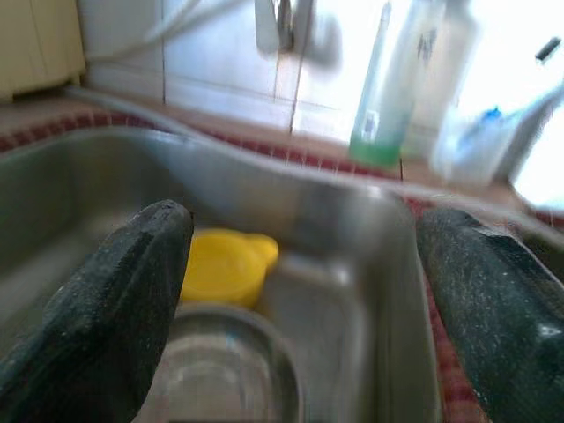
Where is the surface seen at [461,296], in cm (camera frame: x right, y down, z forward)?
(4.0, 2.0, 7.8)

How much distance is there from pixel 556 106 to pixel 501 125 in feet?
0.215

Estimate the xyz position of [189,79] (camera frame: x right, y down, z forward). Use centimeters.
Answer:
(-12.3, -17.2, 47.8)

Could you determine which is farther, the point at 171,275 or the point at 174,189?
the point at 174,189

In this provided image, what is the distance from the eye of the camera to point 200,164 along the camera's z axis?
0.422m

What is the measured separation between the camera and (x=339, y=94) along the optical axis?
43.9 cm

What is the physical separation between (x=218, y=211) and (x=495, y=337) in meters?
0.394

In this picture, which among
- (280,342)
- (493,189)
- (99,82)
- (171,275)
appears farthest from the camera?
(99,82)

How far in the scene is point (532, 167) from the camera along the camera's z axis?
0.370m

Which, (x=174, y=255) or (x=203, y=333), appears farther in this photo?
(x=203, y=333)

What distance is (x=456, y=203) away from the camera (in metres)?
0.340

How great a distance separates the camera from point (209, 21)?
1.437 feet

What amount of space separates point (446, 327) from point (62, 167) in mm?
430

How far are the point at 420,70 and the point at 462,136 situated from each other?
7.9 cm

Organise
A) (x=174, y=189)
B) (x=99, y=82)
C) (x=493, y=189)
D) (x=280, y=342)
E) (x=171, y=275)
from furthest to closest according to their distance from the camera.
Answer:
(x=99, y=82) → (x=174, y=189) → (x=493, y=189) → (x=280, y=342) → (x=171, y=275)

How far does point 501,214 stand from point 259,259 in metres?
0.244

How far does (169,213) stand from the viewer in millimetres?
90

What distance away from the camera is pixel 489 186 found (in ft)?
1.272

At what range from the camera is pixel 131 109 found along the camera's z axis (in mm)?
442

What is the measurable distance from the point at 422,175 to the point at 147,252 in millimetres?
373

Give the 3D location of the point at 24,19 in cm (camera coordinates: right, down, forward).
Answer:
(-27.7, -20.4, 38.5)

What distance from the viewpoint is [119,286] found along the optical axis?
0.200ft
